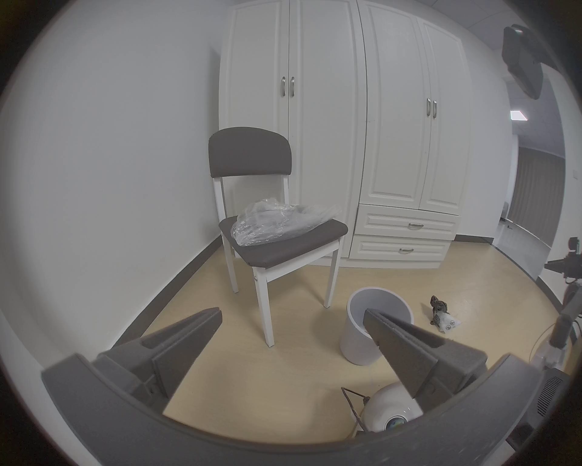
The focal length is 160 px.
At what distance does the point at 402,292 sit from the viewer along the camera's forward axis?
2.567 feet

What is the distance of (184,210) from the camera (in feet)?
2.738

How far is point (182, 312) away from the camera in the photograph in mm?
653

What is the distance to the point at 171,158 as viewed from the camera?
26.27 inches

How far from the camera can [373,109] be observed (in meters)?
0.607

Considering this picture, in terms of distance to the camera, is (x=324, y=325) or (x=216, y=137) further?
(x=324, y=325)

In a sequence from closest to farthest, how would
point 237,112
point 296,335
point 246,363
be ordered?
point 246,363, point 296,335, point 237,112

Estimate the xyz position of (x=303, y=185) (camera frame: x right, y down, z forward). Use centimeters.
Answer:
(6.8, -26.2, 82.9)

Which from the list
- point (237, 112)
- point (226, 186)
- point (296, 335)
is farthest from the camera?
point (226, 186)

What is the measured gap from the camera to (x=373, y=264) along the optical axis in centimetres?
99.1

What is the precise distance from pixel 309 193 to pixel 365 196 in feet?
1.026

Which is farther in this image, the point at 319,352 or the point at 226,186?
the point at 226,186

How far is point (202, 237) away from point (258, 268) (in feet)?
2.767

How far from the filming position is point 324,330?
60.9 centimetres

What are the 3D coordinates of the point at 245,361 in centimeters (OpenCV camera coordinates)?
(-17.3, 48.6, 48.0)

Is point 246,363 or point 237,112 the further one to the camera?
point 237,112

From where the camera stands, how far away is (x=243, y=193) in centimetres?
88.9

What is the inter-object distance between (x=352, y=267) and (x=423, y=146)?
87.3 centimetres

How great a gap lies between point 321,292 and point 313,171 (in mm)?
655

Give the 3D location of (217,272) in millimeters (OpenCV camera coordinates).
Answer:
(-482, 256, 959)

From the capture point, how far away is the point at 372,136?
66.8 cm

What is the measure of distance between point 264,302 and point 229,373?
0.342 metres

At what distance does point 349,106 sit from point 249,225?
30.21 inches
